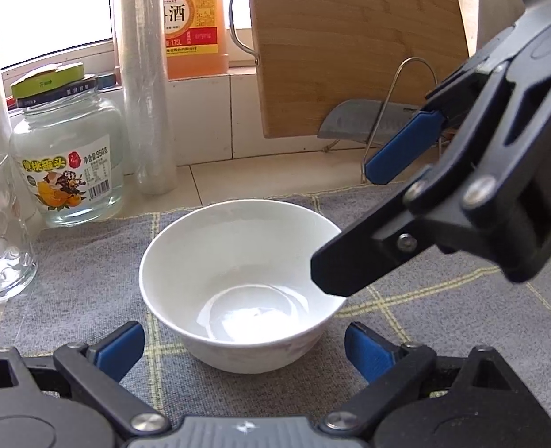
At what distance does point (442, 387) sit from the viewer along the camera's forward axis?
80 millimetres

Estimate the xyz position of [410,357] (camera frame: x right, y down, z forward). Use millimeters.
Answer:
(42, 39, 89)

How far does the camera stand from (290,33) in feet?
0.980

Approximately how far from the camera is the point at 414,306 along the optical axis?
0.688 ft

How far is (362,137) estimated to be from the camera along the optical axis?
35.8 cm

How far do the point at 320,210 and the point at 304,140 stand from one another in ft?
0.525

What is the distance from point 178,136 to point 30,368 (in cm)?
33.6

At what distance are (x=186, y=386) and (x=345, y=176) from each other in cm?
29.4

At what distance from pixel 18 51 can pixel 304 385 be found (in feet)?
1.875

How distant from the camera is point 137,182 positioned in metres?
0.327

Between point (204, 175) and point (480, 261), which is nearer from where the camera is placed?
point (480, 261)

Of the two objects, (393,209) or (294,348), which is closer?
(393,209)

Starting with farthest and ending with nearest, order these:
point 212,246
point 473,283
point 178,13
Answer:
point 178,13
point 473,283
point 212,246

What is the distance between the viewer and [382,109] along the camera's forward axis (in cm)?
34.8

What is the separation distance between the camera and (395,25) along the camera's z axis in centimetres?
34.4

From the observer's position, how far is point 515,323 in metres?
0.193

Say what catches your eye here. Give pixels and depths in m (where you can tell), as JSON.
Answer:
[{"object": "wooden board", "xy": [355, 38], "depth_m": 0.326}, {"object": "knife", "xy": [363, 120], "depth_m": 0.346}, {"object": "grey checked mat", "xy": [81, 277], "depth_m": 0.215}, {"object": "white bowl", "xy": [244, 285], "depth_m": 0.208}, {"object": "yellow bottle", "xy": [196, 16], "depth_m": 0.311}, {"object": "glass jar", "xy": [71, 157]}]

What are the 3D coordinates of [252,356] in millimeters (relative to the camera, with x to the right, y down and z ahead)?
(-9, 55, 129)
